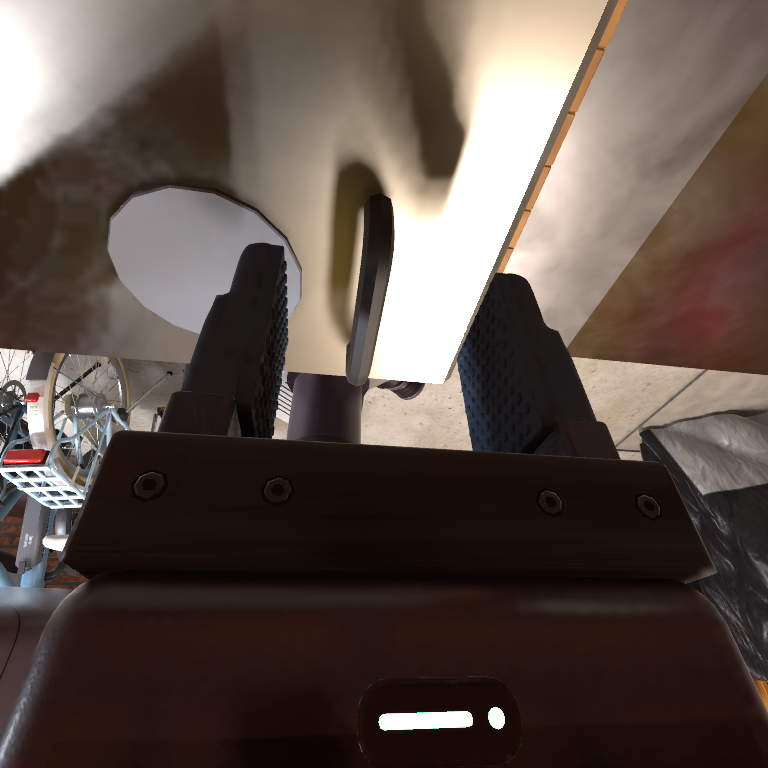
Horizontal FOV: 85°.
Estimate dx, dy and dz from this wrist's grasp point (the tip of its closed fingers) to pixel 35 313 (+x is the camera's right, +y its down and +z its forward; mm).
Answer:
(-146, -7, 47)

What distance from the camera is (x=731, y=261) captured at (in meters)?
0.397

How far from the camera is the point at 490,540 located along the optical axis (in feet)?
0.205

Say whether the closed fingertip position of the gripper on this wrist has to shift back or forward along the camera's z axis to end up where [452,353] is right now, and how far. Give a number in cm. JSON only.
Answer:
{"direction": "forward", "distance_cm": 7.3}

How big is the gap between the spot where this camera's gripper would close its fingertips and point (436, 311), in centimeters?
5.7

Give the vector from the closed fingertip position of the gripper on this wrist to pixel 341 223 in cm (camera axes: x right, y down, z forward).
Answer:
(-1.5, -3.3, 1.8)

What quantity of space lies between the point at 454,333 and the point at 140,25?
14.3 cm

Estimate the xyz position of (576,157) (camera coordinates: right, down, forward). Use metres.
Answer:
(0.146, -0.172, 0.318)

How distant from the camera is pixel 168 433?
65mm

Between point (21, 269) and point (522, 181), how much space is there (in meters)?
0.185

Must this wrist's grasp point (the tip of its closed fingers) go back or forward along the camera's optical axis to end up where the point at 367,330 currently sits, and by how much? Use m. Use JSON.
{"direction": "forward", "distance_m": 0.022}

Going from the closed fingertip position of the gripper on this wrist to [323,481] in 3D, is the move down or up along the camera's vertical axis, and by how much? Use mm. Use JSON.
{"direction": "down", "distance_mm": 38}

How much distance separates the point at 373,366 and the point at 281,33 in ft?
0.432

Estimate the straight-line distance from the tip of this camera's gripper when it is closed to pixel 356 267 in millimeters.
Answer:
40

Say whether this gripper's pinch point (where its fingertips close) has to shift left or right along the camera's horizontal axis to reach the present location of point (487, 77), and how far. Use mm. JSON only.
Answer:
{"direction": "right", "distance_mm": 28}

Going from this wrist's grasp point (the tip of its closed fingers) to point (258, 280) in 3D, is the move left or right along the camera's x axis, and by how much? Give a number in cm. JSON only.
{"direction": "left", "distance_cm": 2.9}

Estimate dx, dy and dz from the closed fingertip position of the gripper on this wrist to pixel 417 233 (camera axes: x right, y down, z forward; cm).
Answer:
(1.2, -3.1, 2.1)

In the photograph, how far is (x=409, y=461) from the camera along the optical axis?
0.069 m

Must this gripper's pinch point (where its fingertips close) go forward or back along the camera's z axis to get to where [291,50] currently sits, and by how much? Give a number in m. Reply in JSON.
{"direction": "back", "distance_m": 0.021}

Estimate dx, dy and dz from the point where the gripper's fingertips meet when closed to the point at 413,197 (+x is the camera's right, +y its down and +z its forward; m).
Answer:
(0.010, -0.039, 0.011)
